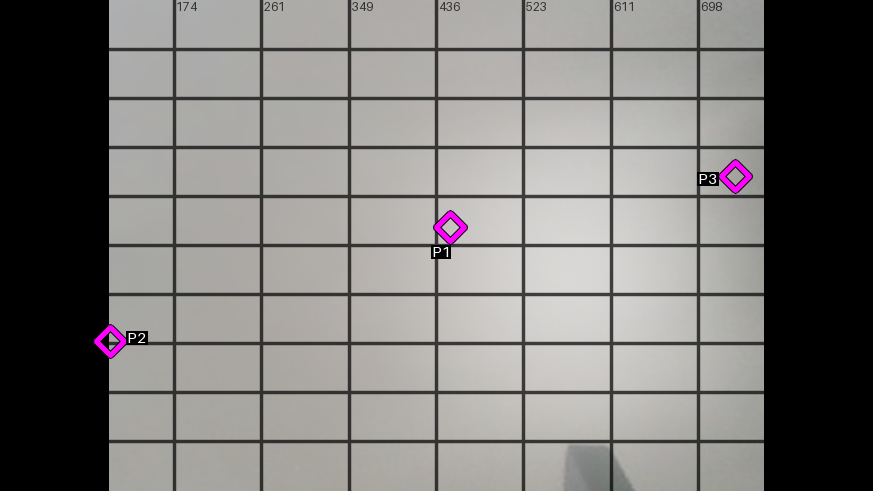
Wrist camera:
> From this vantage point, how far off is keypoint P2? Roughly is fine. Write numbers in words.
Fifty-two centimetres.
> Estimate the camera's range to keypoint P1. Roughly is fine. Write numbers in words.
Fifty-one centimetres.
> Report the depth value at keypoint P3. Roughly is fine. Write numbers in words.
Fifty-one centimetres.
